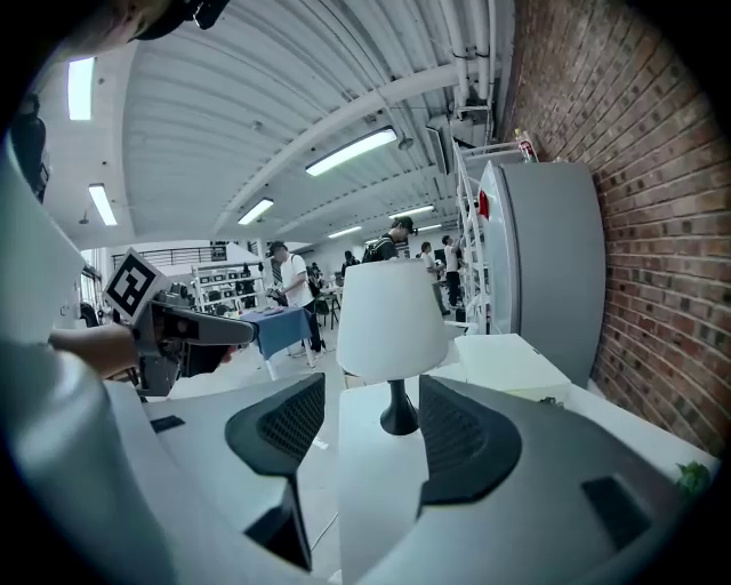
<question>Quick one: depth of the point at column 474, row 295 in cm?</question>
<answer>196 cm.</answer>
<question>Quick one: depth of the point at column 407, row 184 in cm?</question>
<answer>350 cm.</answer>
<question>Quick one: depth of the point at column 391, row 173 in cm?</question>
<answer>305 cm.</answer>
